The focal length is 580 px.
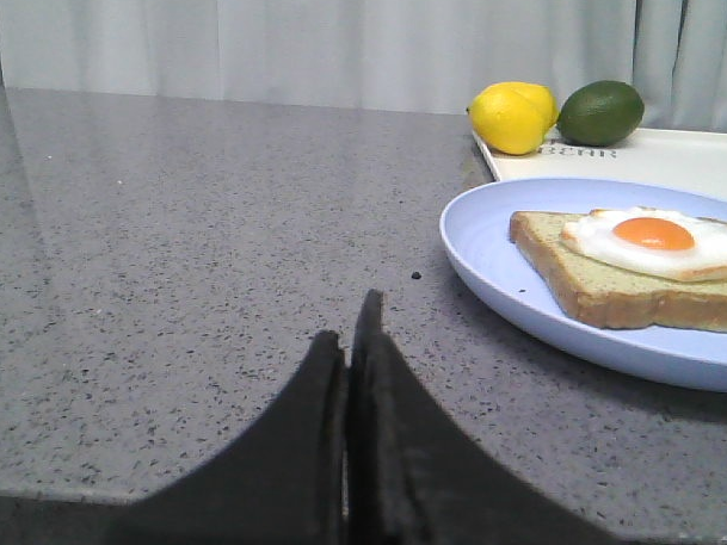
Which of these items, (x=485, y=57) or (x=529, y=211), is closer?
(x=529, y=211)

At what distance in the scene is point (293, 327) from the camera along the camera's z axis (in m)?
0.29

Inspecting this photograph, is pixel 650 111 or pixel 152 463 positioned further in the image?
pixel 650 111

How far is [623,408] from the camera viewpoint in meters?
0.24

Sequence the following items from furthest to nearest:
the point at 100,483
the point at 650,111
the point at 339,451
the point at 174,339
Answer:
the point at 650,111 > the point at 174,339 > the point at 100,483 > the point at 339,451

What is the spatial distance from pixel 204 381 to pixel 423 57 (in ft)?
1.97

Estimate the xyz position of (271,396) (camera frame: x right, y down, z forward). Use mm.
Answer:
(-37, 50, 239)

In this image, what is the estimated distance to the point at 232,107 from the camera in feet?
2.38

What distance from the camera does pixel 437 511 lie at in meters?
0.06

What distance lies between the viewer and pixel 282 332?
28.2 centimetres

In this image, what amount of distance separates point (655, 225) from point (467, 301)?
11.0 centimetres

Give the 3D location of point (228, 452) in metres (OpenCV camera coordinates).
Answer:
(-0.017, 0.023, 0.075)

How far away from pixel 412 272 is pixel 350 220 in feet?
0.29

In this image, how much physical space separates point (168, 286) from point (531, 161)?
387 millimetres

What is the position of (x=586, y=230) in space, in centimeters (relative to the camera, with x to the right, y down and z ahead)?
(12.6, -2.4, 33.2)

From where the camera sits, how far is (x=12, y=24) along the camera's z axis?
0.73 meters

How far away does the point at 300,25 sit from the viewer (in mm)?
715

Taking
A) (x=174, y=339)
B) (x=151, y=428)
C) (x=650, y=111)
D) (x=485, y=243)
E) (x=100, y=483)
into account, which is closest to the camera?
(x=100, y=483)

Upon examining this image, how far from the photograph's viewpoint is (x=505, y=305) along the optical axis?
0.27 meters

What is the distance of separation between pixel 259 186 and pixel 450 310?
0.734 ft

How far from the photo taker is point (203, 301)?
0.30 metres

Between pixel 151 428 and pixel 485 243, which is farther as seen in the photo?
pixel 485 243

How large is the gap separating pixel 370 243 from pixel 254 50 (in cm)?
46.0
